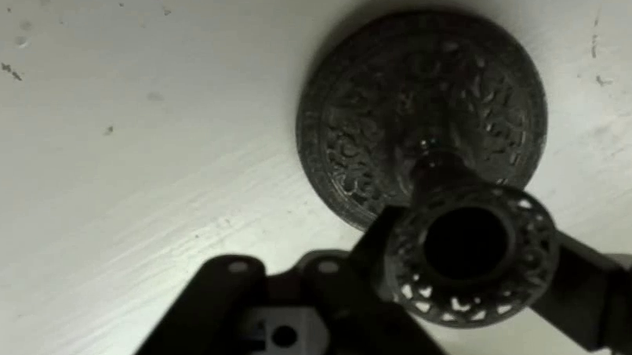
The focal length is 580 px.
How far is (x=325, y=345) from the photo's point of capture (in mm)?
119

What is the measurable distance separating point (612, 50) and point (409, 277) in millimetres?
132

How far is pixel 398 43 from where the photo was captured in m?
0.202

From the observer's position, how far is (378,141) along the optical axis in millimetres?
213

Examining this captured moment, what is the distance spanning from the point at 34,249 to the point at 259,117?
0.108 meters

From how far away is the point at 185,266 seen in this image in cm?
24.4

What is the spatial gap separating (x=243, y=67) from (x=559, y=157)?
13.1 cm

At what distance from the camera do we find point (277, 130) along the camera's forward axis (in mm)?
221

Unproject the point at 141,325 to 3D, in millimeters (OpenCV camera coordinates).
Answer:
(-76, 65, 256)

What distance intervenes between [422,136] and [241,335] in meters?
0.118

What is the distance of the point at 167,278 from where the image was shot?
0.246m

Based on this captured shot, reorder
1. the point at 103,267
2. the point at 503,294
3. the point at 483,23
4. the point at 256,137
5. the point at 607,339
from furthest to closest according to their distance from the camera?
the point at 103,267
the point at 256,137
the point at 483,23
the point at 503,294
the point at 607,339

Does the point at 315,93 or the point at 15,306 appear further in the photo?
the point at 15,306

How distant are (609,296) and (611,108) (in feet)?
0.471

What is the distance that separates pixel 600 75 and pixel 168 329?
18.9 cm

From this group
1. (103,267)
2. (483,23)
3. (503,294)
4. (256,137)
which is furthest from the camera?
(103,267)

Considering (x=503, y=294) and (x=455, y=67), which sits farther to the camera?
(x=455, y=67)

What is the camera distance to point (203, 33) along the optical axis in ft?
0.673

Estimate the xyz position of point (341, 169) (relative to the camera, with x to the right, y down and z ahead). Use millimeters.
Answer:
(10, -3, 221)

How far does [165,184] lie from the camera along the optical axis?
22.8cm

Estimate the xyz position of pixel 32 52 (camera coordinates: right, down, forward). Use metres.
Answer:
(-0.099, -0.044, 0.206)

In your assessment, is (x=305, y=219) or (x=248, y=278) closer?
(x=248, y=278)

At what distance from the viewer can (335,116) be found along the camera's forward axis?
8.36 inches
